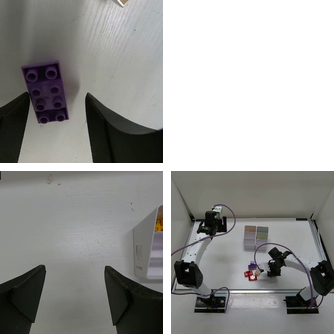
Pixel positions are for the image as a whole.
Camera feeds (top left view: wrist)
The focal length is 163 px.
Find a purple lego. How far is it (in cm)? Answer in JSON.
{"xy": [44, 92], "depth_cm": 14.0}
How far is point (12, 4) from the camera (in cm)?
12.6
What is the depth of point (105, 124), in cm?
8.0
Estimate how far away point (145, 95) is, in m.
0.174
